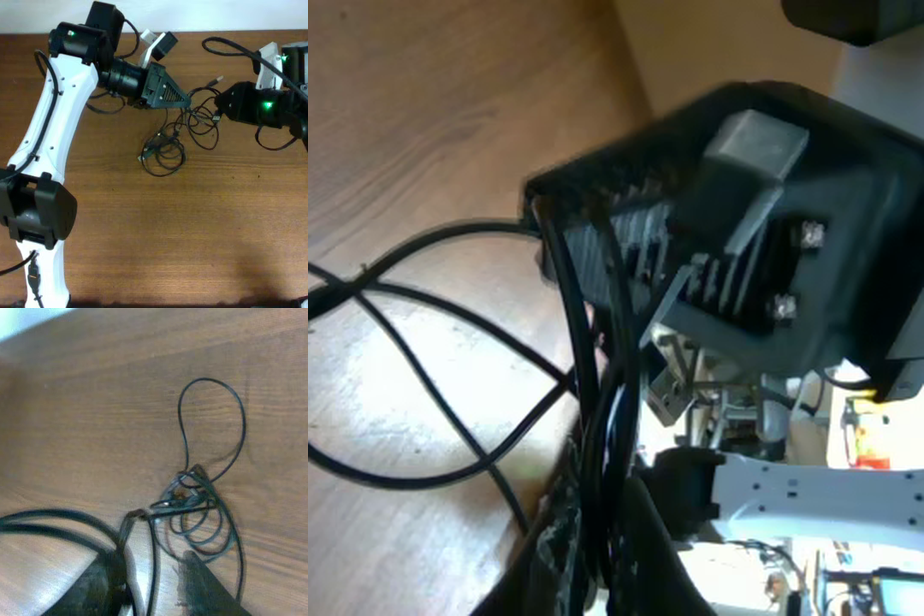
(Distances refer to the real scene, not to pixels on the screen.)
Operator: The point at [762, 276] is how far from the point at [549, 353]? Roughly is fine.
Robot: about 0.45 meters
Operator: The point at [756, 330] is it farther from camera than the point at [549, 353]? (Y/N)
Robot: N
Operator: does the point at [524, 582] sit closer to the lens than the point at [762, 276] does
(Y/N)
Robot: Y
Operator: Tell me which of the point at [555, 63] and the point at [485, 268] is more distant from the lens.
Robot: the point at [555, 63]
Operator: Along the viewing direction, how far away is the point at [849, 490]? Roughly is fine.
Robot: about 0.44 meters
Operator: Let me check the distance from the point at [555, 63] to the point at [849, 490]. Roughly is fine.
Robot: about 0.53 meters
